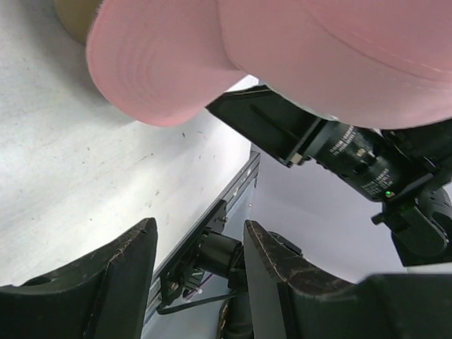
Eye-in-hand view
Which fits the blank to make this true, closer to or farther from: 'the tan hat at (x=77, y=13) is ___ the camera than the pink cap at (x=370, y=63)'?
farther from
If a push sent the tan hat at (x=77, y=13) sliding toward the pink cap at (x=370, y=63), which direction would it head from the camera's viewpoint, right or left?
right
If I exchange the positions of the pink cap at (x=370, y=63) and the tan hat at (x=77, y=13), which way does the tan hat at (x=77, y=13) travel in this photo, left or right?
right
